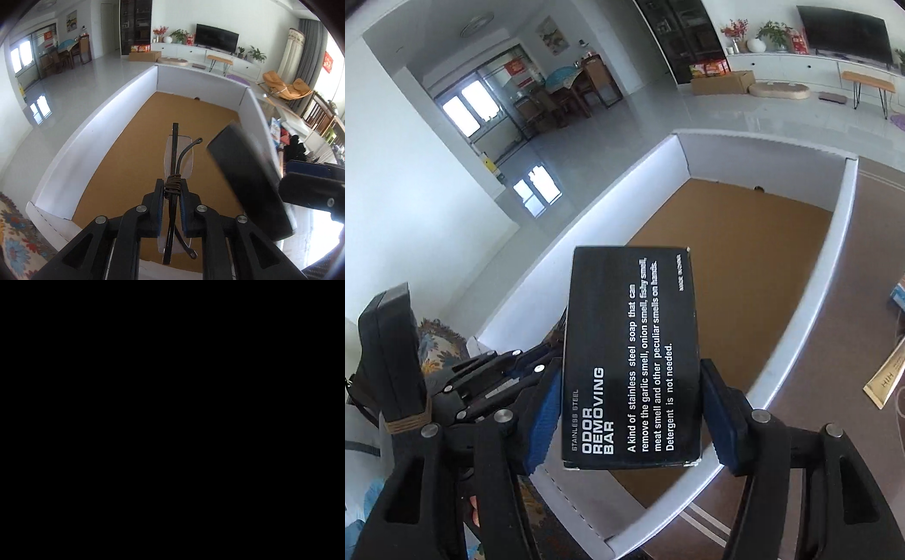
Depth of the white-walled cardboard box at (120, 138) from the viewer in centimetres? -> Around 27.6 cm
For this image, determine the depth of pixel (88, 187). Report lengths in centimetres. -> Around 20.3 cm
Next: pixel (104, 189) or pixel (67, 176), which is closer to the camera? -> Pixel (67, 176)
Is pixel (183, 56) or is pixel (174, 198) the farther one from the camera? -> Pixel (183, 56)
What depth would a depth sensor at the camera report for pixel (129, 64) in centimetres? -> Around 225.8 cm
